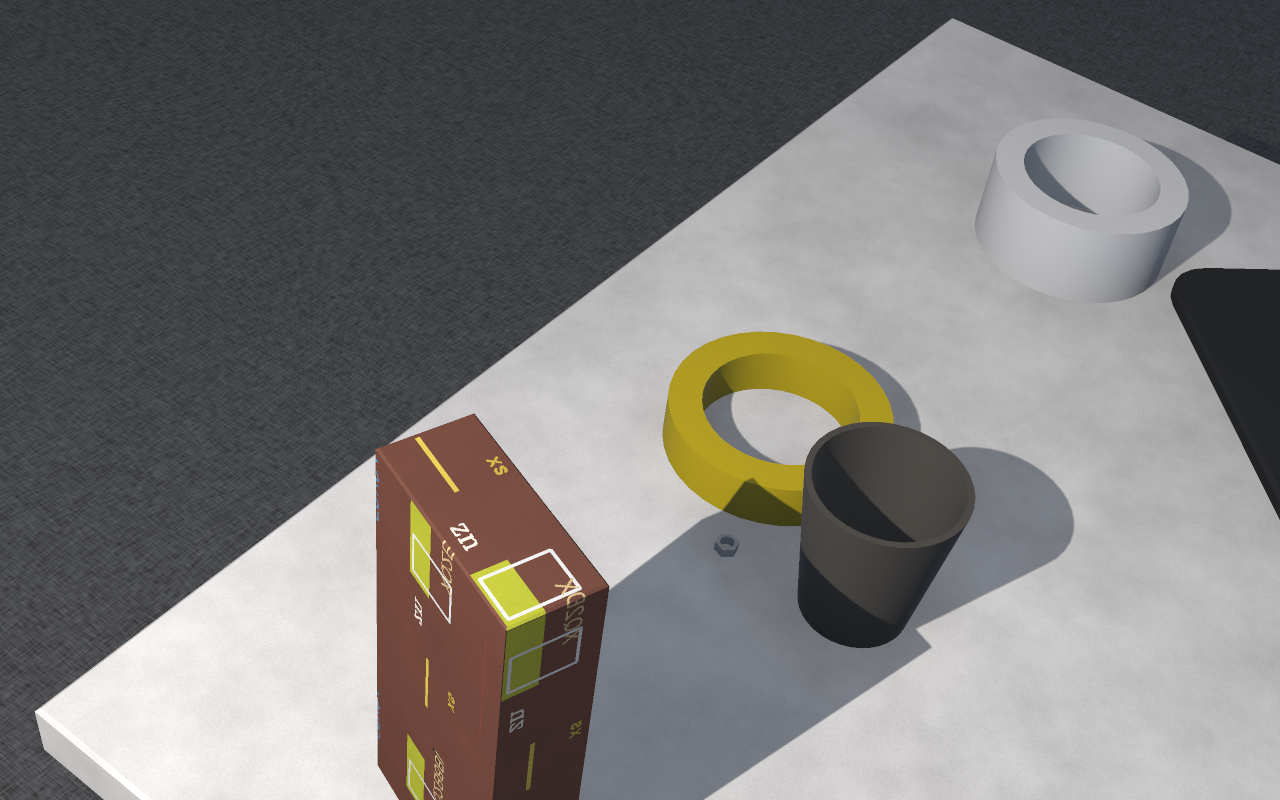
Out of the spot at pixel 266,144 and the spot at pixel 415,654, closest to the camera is the spot at pixel 415,654.
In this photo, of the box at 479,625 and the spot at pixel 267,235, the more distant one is the spot at pixel 267,235.
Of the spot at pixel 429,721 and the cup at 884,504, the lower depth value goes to the spot at pixel 429,721.
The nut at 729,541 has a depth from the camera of 75 centimeters.
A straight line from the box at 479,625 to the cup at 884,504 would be 28 centimeters long.
